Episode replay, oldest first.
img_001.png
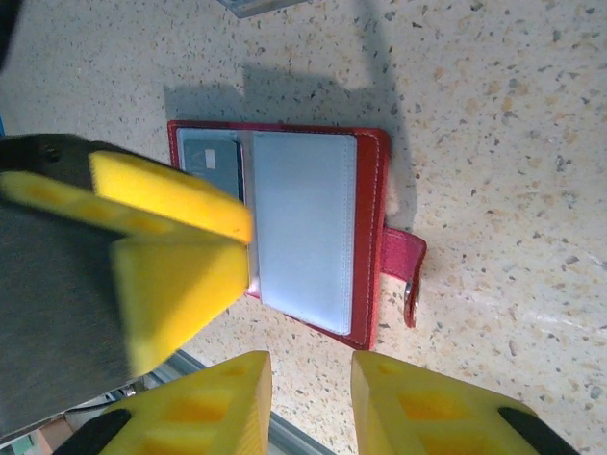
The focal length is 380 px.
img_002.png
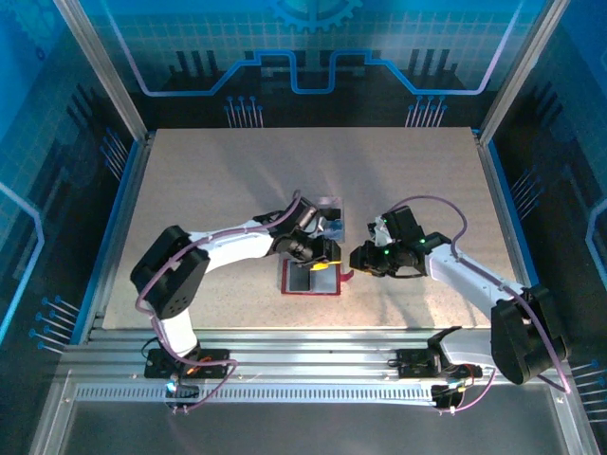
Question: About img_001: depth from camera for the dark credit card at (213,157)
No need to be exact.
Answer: 22 centimeters.

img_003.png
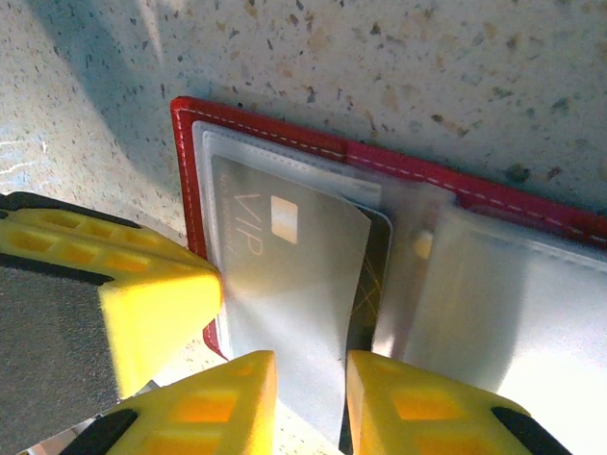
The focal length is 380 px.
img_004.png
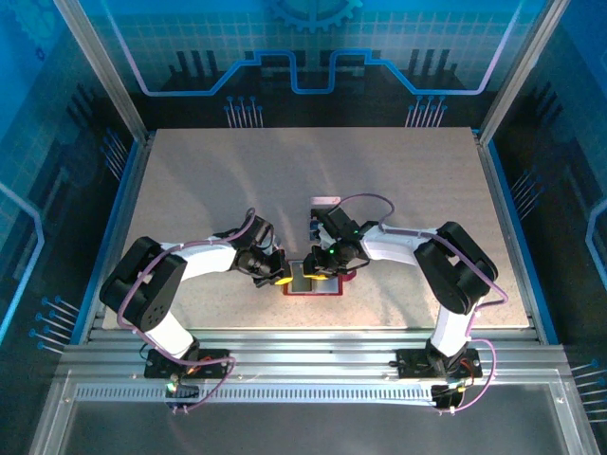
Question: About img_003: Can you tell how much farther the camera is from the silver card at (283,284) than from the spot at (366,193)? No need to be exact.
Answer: 3 centimeters.

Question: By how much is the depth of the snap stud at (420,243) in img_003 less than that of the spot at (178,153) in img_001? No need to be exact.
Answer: 17 centimeters.

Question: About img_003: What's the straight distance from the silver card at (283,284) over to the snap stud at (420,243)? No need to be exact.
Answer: 4 centimeters.

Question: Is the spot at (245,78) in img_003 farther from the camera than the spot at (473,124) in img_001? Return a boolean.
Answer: False

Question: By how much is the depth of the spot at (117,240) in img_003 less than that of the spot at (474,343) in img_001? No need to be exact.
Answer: 3 centimeters.

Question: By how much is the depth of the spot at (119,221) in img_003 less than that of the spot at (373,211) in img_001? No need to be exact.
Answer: 3 centimeters.

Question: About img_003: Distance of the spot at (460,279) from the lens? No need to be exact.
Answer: 7 centimeters.

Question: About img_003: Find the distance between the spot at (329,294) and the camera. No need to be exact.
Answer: 9 centimeters.

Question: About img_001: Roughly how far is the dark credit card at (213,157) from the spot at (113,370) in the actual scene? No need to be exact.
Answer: 15 centimeters.

